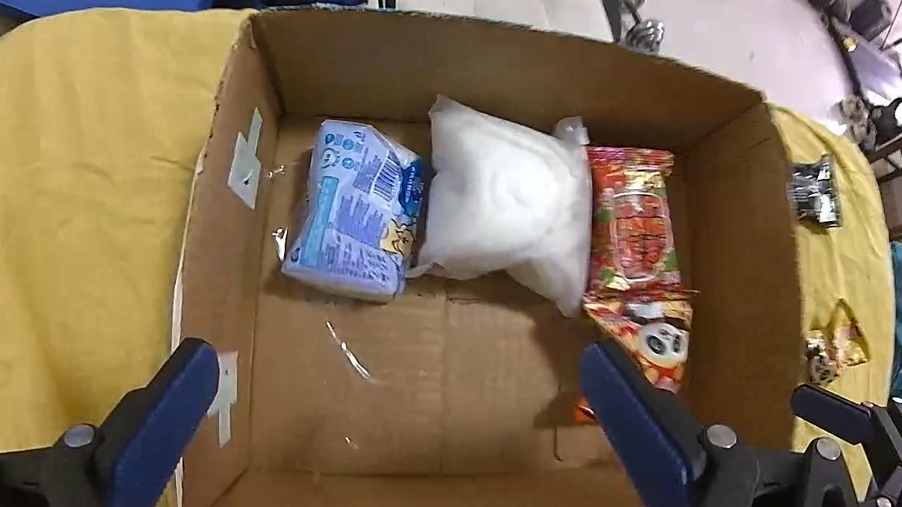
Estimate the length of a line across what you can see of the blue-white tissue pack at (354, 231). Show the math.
Actual size ≈ 9.3 cm
Endpoints: (337, 293), (382, 134)
Apparent size = √((382 - 337)² + (293 - 134)²) = 165 px
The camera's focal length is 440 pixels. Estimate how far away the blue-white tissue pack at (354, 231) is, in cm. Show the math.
Distance from the camera = focal length × actual size / apparent size = 440 × 9.3 / 165 = 24.8 cm
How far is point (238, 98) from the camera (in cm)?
20.2
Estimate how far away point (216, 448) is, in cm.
18.1
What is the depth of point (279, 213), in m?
0.270
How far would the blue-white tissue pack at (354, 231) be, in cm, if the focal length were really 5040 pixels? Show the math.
Distance from the camera = focal length × actual size / apparent size = 5040 × 9.3 / 165 = 284.1 cm
